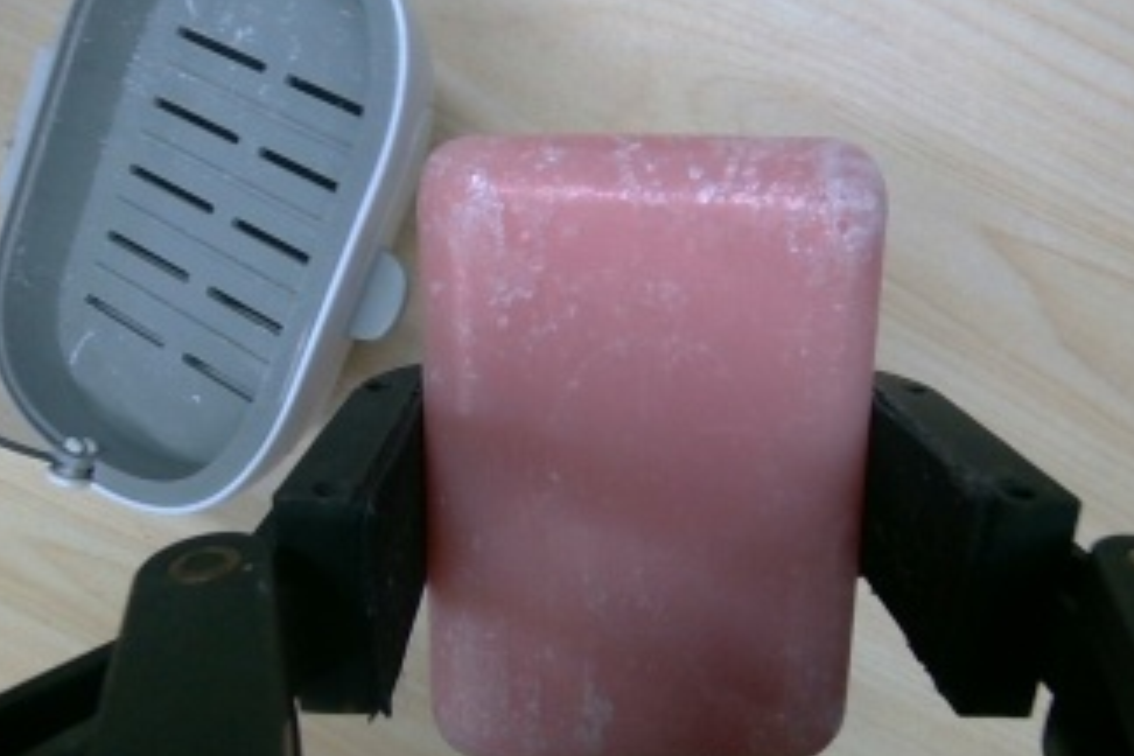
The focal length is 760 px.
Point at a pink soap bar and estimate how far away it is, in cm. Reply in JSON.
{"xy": [649, 267], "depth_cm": 7.8}
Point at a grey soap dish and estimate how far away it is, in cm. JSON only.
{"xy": [211, 155], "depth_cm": 16.6}
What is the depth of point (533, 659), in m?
0.086
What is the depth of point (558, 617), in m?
0.085
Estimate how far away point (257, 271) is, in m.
0.164
